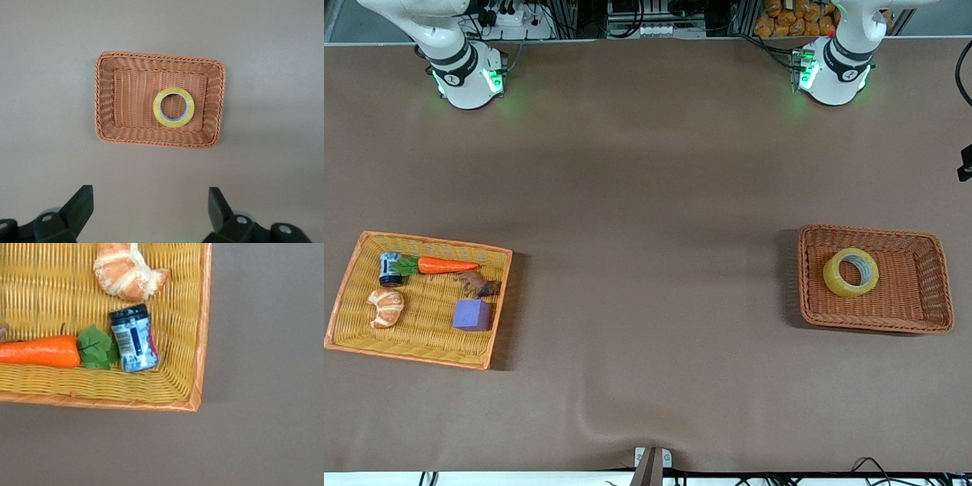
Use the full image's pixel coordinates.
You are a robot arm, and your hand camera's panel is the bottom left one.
pixel (243,401) camera range (cm): 62.8
depth reading for pixel (146,353) (cm): 56.1
spatial distance pixel (77,410) to pixel (243,401) (cm): 22.6
pixel (220,347) observed depth (cm): 61.0
pixel (134,433) z distance from camera (cm): 61.8
